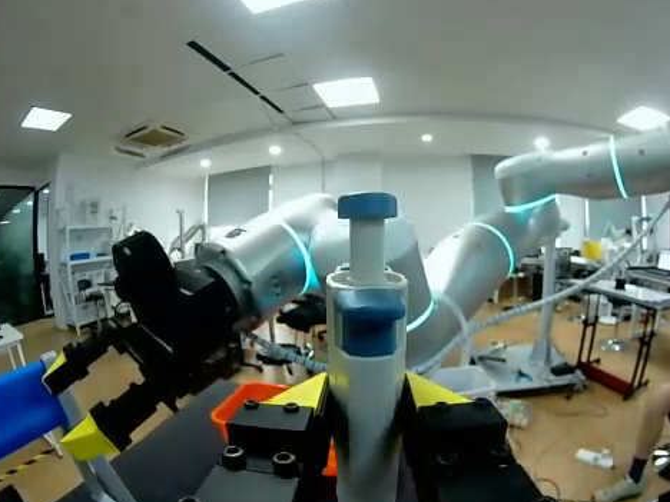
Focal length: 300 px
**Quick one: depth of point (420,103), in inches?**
123.1in

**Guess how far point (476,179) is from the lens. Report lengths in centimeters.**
484.9cm

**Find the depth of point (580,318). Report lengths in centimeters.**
298.9cm

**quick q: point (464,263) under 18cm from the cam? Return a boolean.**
false

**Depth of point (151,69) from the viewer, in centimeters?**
189.2cm

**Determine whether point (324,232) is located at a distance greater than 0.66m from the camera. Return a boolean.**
false

